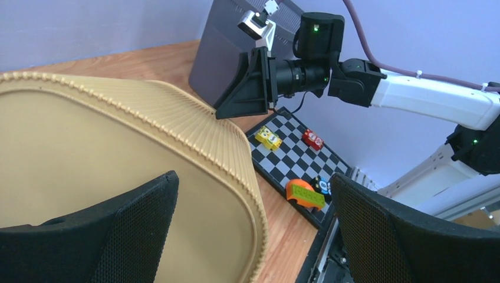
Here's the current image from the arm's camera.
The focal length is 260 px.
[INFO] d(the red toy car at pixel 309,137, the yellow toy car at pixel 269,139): 17 centimetres.
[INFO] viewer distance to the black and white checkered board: 73 centimetres.
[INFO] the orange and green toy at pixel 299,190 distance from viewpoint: 62 centimetres.
